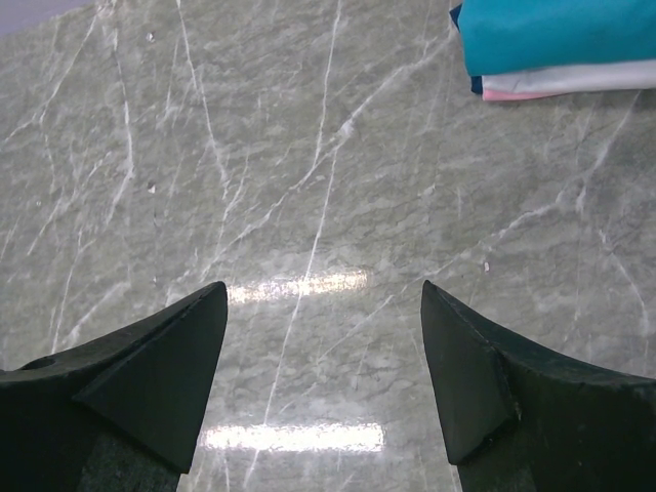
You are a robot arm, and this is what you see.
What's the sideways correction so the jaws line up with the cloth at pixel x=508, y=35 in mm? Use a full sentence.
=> Relative to the jaws, the side-to-side position of the cloth at pixel x=508, y=35 is 126 millimetres to the right.
